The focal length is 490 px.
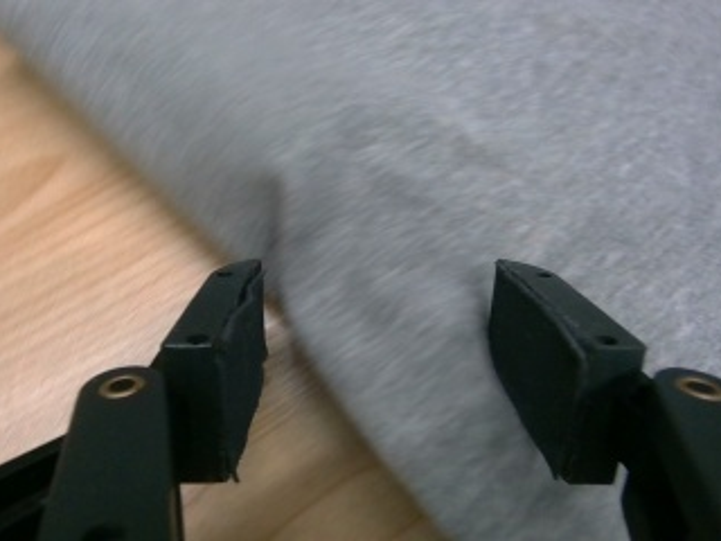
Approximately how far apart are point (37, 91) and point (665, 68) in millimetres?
184

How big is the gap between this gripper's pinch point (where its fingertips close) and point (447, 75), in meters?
0.063

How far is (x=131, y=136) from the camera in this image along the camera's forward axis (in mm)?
108

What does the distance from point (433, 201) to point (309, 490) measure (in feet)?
0.213

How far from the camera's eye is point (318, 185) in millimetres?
99

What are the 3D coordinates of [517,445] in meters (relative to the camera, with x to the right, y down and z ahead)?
(0.027, 0.030, 0.086)

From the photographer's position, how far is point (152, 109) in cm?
10.5

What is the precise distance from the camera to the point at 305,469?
10.2 centimetres

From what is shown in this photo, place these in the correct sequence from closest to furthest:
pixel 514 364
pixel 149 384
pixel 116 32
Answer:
pixel 149 384 < pixel 514 364 < pixel 116 32

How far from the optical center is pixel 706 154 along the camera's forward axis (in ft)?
0.418

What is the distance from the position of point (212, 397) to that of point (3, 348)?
2.77 inches

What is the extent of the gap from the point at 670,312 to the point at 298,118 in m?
0.085

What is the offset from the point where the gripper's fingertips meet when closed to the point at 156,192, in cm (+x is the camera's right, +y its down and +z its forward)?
(-5.7, -2.8, 1.3)

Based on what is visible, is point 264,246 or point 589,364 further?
point 264,246

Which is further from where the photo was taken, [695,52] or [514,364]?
[695,52]

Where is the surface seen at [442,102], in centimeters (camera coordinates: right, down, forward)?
(2.0, -4.1, 12.1)

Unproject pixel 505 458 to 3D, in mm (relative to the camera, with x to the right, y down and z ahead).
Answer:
(25, 32, 85)

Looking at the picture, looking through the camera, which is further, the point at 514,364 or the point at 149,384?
the point at 514,364

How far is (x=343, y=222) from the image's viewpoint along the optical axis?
0.099m

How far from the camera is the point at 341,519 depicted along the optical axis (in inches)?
3.87

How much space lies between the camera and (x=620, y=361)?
0.069 meters

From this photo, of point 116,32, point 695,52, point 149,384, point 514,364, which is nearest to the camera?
point 149,384

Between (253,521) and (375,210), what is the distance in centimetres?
6.7

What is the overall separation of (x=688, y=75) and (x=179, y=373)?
0.160m

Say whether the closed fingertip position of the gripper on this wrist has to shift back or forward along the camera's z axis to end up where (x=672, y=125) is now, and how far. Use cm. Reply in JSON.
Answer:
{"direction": "forward", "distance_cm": 1.8}

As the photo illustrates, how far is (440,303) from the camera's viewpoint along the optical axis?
0.310 ft

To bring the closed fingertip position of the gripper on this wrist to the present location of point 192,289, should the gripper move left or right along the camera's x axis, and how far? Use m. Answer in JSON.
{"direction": "left", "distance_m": 0.043}
